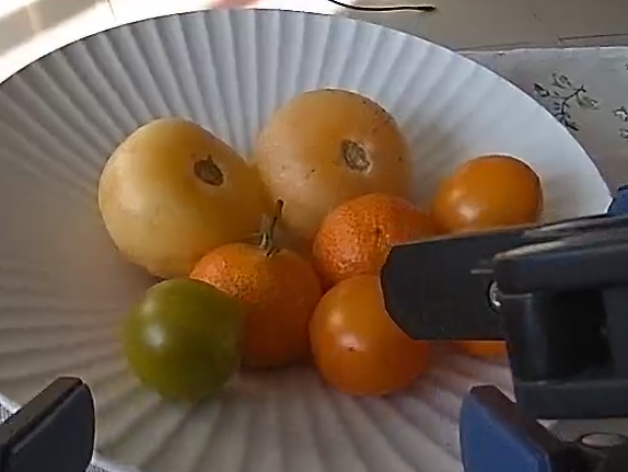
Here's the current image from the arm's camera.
Q: If the robot picked up the green fruit at (183, 340), which horizontal direction would it need to carry it to reach the white ribbed plate at (38, 162)?
A: left
Q: Is the green fruit at (183, 340) narrow enough to fit in a gripper that opens to 40 millimeters? Reply YES or NO.
A: YES
Q: On screen, relative to the green fruit at (183, 340), is the white ribbed plate at (38, 162) up or down?
A: up
Q: Which is it in the photo: is the stemmed mandarin at (257, 299) up or down from the white ribbed plate at (38, 162)?
A: down
Q: Imagine someone sliding the white ribbed plate at (38, 162) over to the stemmed mandarin at (257, 299). Right or left, in the image?
A: right
